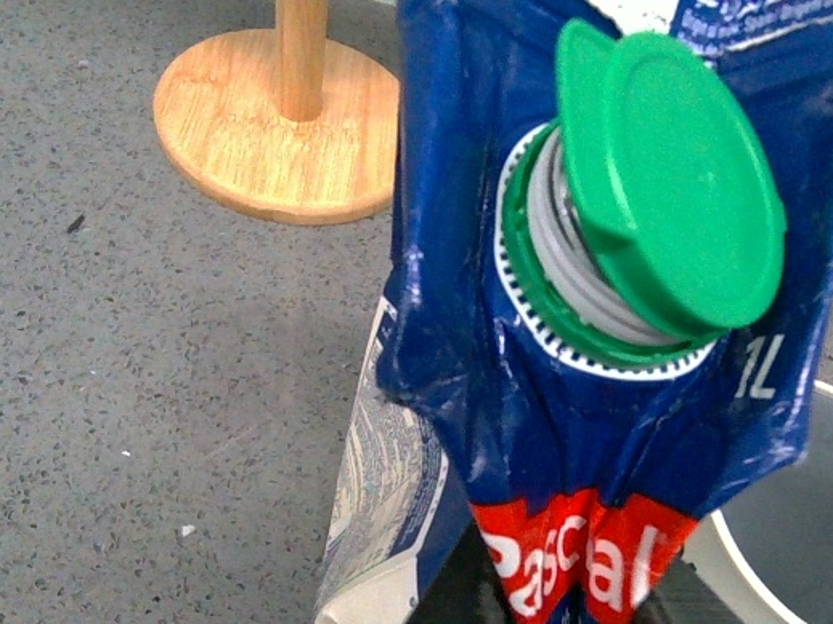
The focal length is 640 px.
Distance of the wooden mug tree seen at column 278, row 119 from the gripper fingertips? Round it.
28 cm

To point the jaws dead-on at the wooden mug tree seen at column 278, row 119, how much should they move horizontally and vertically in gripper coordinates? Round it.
11 cm to the left, then 3 cm up

